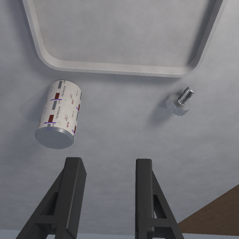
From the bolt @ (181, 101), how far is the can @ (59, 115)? 231mm
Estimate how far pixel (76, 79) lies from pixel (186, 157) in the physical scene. 418mm
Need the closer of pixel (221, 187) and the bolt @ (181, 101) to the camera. the bolt @ (181, 101)
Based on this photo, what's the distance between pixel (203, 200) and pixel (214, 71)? 728mm
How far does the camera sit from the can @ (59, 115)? 382mm
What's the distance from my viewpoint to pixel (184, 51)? 380mm
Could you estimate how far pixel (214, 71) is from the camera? 418mm
